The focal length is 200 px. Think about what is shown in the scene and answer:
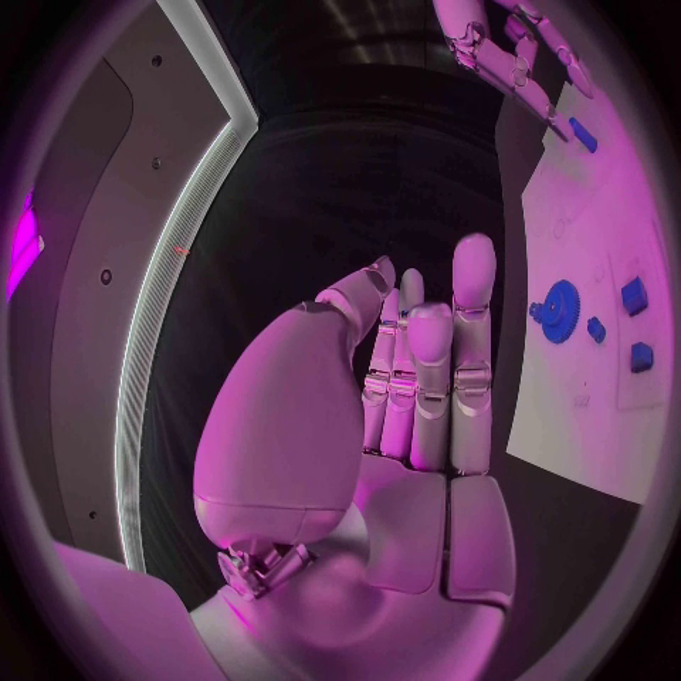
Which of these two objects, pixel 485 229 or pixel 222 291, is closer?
pixel 485 229

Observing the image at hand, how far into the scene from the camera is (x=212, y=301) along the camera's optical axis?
872 millimetres

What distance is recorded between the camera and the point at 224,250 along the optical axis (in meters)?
0.922

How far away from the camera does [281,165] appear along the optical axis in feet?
3.075

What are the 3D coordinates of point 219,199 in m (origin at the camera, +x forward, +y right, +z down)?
(1.078, -0.891, -0.829)

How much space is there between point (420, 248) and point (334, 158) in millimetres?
626

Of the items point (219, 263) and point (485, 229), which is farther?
point (219, 263)

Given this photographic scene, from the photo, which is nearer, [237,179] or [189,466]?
[189,466]

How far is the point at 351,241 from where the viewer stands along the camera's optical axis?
2.331 ft

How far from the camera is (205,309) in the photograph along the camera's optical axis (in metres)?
0.877

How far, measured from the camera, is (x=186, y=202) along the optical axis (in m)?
0.976

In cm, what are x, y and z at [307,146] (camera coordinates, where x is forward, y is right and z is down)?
(91.1, -21.3, -93.1)

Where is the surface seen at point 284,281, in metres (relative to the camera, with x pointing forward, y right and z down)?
(0.761, -0.241, -0.203)

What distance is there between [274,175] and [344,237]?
25.49 inches

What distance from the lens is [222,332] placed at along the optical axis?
809mm

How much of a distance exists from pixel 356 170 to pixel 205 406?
44.90 inches

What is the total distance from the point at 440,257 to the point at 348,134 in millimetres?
800

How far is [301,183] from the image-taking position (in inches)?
33.56

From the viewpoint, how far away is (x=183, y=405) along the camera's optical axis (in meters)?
0.803

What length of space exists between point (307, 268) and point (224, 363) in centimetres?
49.6

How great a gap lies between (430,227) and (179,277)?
152.0cm
